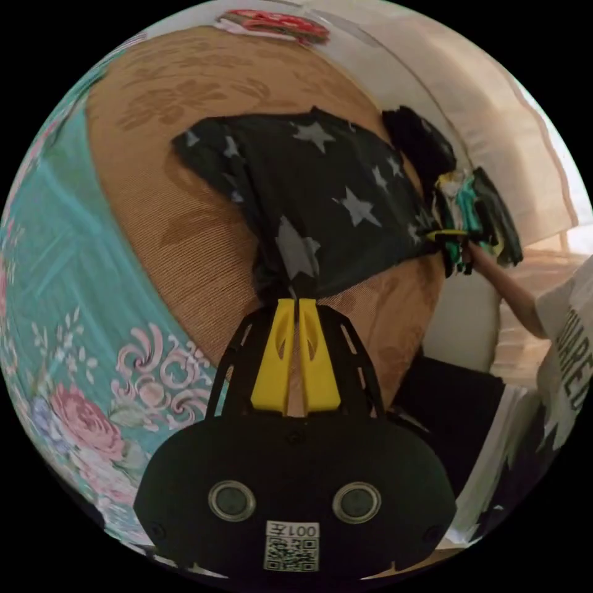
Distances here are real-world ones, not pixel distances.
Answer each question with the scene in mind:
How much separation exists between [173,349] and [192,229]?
0.396ft

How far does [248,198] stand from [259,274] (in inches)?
3.32

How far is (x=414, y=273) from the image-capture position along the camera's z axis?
352 mm

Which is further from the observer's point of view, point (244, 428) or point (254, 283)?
point (254, 283)

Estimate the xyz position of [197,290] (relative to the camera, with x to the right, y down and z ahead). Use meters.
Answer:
(-0.099, -0.012, 0.154)

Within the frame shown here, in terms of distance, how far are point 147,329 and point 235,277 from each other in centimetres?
10.5

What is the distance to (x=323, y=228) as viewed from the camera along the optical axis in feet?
0.700

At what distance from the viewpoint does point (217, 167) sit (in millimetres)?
148

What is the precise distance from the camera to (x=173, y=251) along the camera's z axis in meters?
0.141

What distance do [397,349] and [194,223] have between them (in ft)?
1.238

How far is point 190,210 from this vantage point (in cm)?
14.6

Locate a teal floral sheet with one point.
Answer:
(68, 309)

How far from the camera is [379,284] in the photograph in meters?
0.278

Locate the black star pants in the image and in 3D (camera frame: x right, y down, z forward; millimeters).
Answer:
(321, 185), at (32, -164, 211)

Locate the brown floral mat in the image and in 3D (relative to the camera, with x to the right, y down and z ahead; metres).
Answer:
[185, 204], at (-0.118, -0.103, 0.143)

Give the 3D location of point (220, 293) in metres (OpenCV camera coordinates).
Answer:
(-0.078, -0.010, 0.166)

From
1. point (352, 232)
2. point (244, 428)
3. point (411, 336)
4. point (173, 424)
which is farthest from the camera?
point (411, 336)

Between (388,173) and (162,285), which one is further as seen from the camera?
(388,173)

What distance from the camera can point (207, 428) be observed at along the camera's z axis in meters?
0.046

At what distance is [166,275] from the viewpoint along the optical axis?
138 mm
